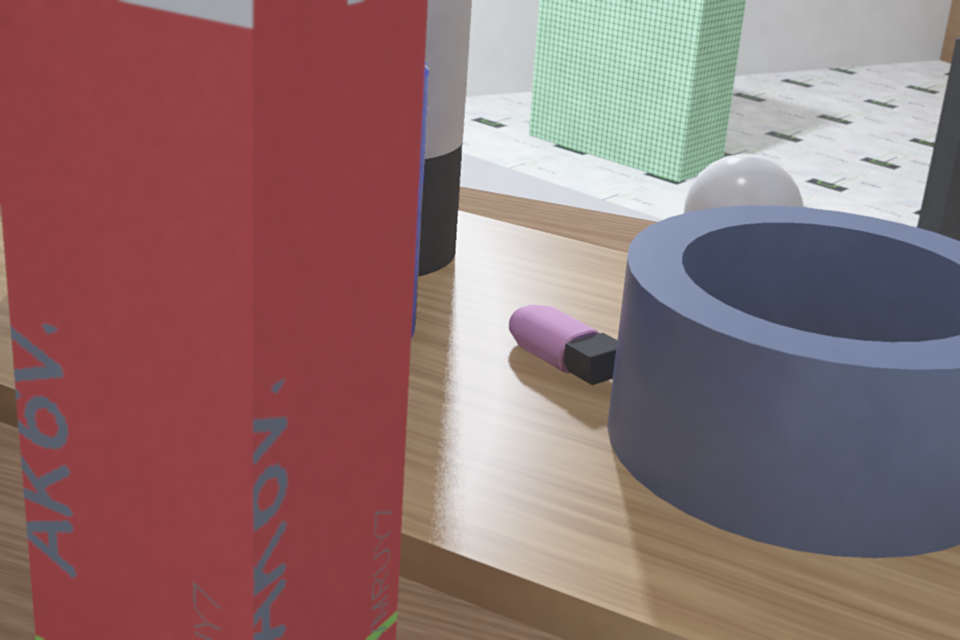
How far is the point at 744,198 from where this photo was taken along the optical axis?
0.47m

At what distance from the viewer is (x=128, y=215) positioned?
178 millimetres

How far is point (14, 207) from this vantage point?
0.19 metres

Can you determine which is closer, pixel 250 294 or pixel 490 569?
pixel 250 294

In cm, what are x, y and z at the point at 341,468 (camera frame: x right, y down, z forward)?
(-2.0, 2.2, 20.2)

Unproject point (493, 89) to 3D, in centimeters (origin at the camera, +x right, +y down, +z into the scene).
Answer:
(3.5, -59.3, 354.4)

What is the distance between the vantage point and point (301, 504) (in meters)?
0.20

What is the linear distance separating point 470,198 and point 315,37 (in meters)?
0.39

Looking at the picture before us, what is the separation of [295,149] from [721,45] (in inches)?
112.89

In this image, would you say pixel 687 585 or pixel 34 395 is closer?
pixel 34 395

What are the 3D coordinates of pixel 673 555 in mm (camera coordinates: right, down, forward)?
(43, 53, 309)

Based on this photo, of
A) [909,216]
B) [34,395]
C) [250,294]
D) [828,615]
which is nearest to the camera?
[250,294]

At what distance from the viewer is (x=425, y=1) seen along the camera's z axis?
0.19 m

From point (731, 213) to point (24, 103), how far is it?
0.774 feet

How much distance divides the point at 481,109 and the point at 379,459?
324.8 centimetres

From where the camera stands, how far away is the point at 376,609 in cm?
22.5

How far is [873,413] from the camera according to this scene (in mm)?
298

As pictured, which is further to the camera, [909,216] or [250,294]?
[909,216]

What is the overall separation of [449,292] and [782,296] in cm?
10.8

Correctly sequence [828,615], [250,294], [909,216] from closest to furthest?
[250,294], [828,615], [909,216]

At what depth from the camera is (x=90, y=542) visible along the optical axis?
0.20 m

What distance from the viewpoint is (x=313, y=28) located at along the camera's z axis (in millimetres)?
168

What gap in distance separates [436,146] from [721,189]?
0.11 m
